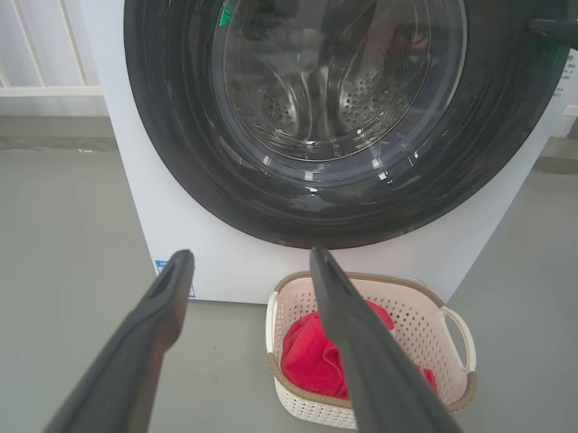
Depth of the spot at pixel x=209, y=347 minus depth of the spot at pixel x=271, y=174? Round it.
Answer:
It's 10 cm deeper.
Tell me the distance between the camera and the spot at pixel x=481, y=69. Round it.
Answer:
32 cm from the camera.
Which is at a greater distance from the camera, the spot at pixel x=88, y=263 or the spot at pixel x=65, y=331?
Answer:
The spot at pixel x=88, y=263, it's more distant.
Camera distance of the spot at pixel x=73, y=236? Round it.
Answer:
The spot at pixel x=73, y=236 sits about 72 cm away.
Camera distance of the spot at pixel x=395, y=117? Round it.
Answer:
I'd estimate 40 cm.
